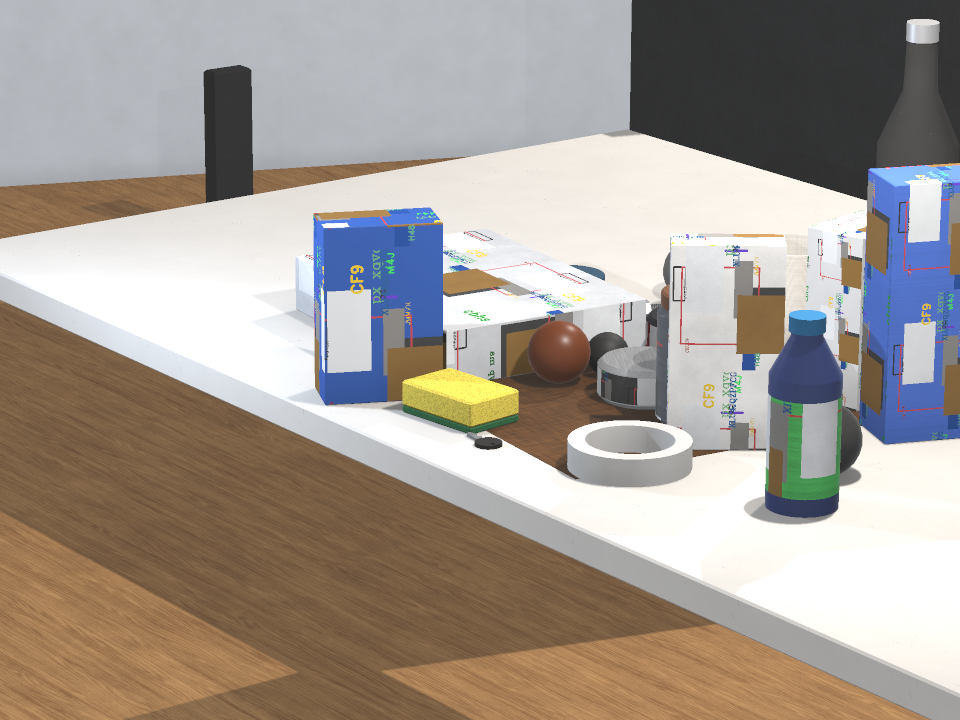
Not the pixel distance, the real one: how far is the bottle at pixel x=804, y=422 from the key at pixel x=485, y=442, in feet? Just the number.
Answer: 1.1
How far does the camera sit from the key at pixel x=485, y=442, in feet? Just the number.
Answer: 10.1
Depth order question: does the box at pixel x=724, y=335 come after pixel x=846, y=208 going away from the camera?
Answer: no
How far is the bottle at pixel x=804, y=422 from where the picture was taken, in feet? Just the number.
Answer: 9.4
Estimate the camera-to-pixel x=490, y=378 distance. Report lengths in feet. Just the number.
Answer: 10.6
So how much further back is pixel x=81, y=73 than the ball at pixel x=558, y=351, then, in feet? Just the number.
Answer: 10.5
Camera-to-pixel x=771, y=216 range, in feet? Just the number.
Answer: 12.5
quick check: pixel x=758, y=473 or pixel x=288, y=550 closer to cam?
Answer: pixel x=758, y=473
